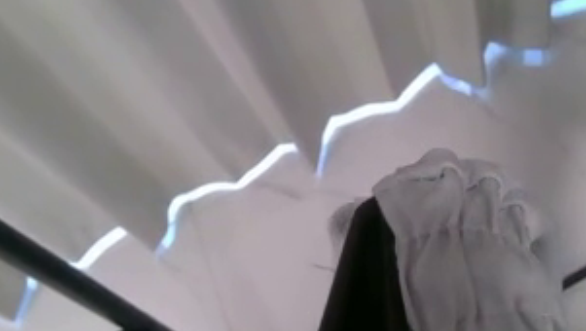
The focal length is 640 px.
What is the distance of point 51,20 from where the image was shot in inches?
41.42

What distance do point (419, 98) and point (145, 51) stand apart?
25.51 inches

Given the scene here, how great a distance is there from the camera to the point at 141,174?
1.395m

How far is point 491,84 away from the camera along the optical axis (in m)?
1.452

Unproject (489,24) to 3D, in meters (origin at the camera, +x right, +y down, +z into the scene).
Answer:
(0.434, -0.308, 1.391)

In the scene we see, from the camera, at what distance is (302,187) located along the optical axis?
1459mm

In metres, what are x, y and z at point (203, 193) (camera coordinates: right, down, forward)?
(-0.206, 0.070, 1.520)

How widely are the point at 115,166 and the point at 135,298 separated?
12.49 inches

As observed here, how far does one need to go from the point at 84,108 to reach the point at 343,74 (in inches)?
20.70

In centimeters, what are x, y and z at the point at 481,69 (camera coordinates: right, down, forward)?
(42.9, -21.6, 142.5)

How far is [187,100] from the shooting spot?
1281 millimetres

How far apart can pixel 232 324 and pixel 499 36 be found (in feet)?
2.858

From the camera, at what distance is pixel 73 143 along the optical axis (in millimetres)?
1232

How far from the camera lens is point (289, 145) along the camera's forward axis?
4.768ft

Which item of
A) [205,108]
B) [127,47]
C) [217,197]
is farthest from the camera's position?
[217,197]

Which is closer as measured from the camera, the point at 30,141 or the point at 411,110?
the point at 30,141

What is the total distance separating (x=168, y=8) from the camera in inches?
43.64

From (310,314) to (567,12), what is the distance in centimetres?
92.1

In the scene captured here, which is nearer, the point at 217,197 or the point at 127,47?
the point at 127,47

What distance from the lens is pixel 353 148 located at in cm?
147.1

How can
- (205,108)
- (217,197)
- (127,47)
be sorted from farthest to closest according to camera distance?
1. (217,197)
2. (205,108)
3. (127,47)

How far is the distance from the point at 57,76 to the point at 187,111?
0.257m
